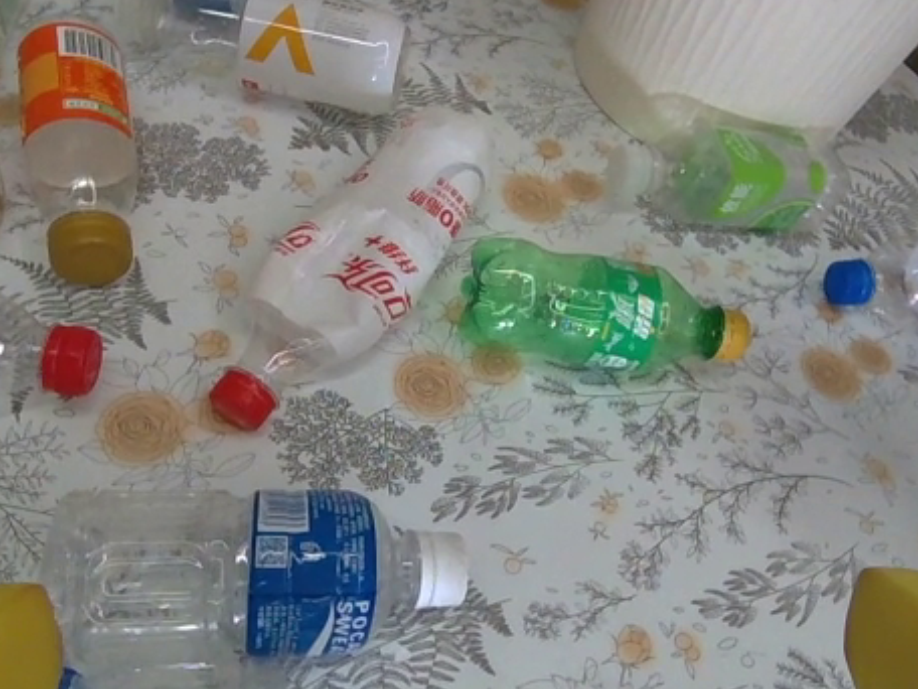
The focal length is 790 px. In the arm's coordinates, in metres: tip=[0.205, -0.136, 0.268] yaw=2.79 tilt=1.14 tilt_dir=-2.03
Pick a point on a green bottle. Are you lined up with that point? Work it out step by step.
Green bottle: pixel (576, 303)
Going straight down, the gripper lands: below the image
Error right in the image ≈ 0.118 m
Error up in the image ≈ 0.234 m
Image right, in the arm's axes = (cos(yaw), sin(yaw)) = (cos(2.79), sin(2.79)) = (-0.939, 0.344)
Image up, in the arm's axes = (-sin(yaw), cos(yaw)) = (-0.344, -0.939)
Move = error right * image right + error up * image up = 0.118 * (-0.939, 0.344) + 0.234 * (-0.344, -0.939) = (-0.191, -0.179) m
Target = tip + move = (0.205, -0.136) + (-0.191, -0.179) = (0.014, -0.315) m
Distance to move = sqrt((-0.191)^2 + (-0.179)^2) = 0.262 m
Lined up (within 0.02 m)? 0.262 >= 0.02, so no
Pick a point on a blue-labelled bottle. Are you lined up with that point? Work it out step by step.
Blue-labelled bottle: pixel (264, 573)
Going straight down, the gripper lands: below the image
Error right in the image ≈ -0.024 m
Error up in the image ≈ 0.076 m
Image right, in the arm's axes = (cos(yaw), sin(yaw)) = (cos(2.79), sin(2.79)) = (-0.939, 0.344)
Image up, in the arm's axes = (-sin(yaw), cos(yaw)) = (-0.344, -0.939)
Move = error right * image right + error up * image up = -0.024 * (-0.939, 0.344) + 0.076 * (-0.344, -0.939) = (-0.004, -0.080) m
Target = tip + move = (0.205, -0.136) + (-0.004, -0.080) = (0.201, -0.216) m
Distance to move = sqrt((-0.004)^2 + (-0.080)^2) = 0.080 m
Lined up (within 0.02 m)? 0.080 >= 0.02, so no
